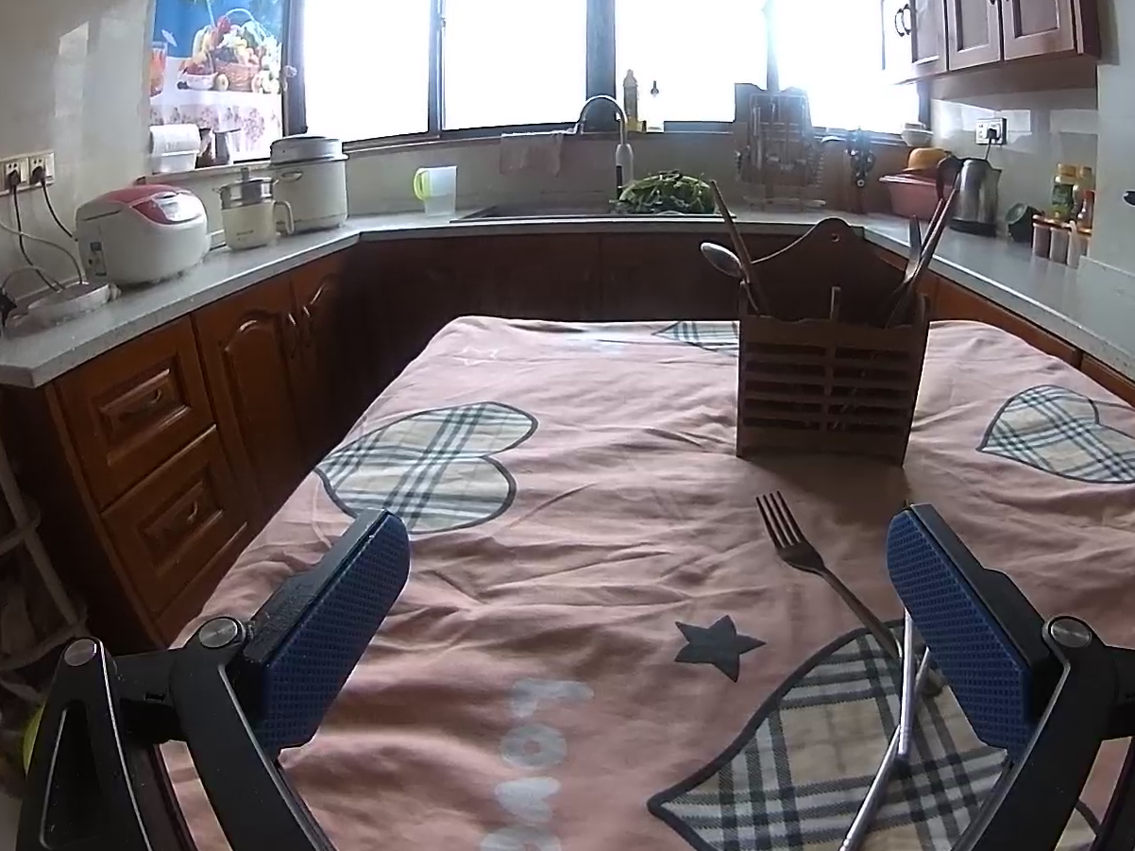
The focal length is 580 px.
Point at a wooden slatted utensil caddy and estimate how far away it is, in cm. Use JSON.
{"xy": [824, 381], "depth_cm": 43.0}
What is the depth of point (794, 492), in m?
0.404
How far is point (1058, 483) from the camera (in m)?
0.378
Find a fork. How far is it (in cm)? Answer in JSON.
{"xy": [793, 547], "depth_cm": 34.3}
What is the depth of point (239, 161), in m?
1.756
